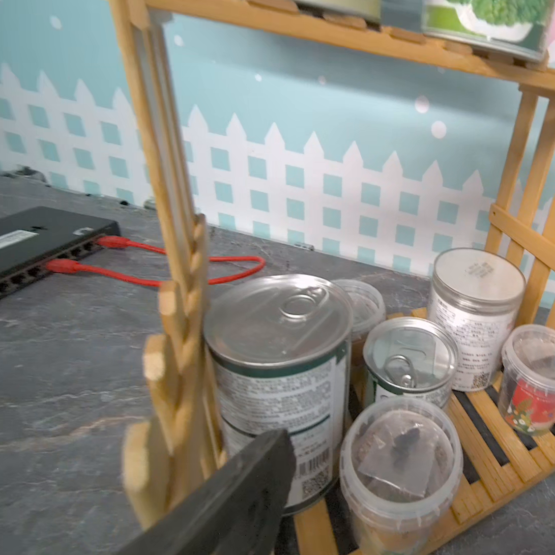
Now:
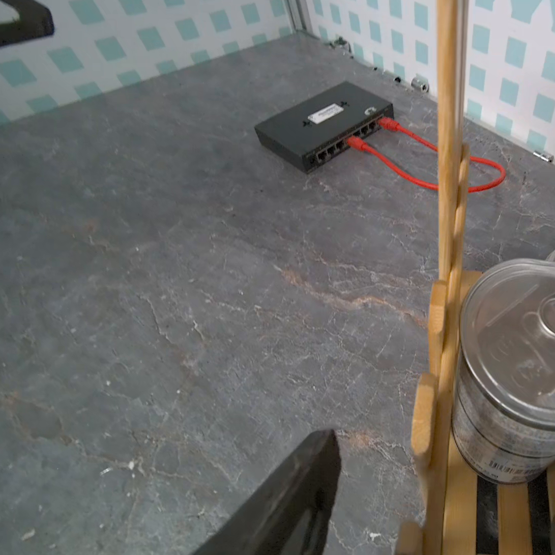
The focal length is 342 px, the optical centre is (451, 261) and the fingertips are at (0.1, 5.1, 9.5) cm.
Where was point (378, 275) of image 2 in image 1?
[114, 392]
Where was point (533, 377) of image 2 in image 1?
[280, 345]
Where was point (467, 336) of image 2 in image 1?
[213, 335]
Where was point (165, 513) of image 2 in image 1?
out of view
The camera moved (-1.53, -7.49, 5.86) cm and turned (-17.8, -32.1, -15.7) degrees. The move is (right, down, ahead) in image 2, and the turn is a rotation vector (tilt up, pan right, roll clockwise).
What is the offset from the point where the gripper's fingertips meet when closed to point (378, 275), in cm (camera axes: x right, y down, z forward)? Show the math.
In image 1: (114, 392)
Lens distortion: small, but non-square pixels can throw off triangulation
Depth ≈ 34.3 cm
Right of the camera = (x - centre x) × depth / focal length = (378 - 451) × 34.3 / 342 = -7.3 cm
Down from the camera = (y - centre y) × depth / focal length = (275 - 261) × 34.3 / 342 = 1.4 cm
Offset = (right, down, depth) - fingertips = (-7.3, 1.4, 34.3) - (0.1, 5.1, 9.5) = (-7.4, -3.7, 24.8) cm
Would closing now pinch that exact spot? no
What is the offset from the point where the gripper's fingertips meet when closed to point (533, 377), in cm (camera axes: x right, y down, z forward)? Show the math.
In image 1: (280, 345)
Lens distortion: small
Without the rotation = (280, 345) rotated by (17.8, 32.1, 15.7) degrees = (484, 214)
Shift in y = 214 - 377 = -163 px
Pixels from centre = 214 - 261 = -47 px
Depth = (focal length × move down - pixels from centre × move ahead) / shift = (342 × (-7.49) - (-47) × 5.86) / (-163) = (-2561.58 - (-275.42)) / (-163) = -2286.16 / (-163) = 14.0 cm
Right of the camera ≈ 3.3 cm
Down from the camera ≈ 4.4 cm
Offset = (right, down, depth) - fingertips = (3.3, 4.4, 14.0) - (0.1, 5.1, 9.5) = (3.2, -0.7, 4.5) cm
Would closing now pinch that exact spot? no
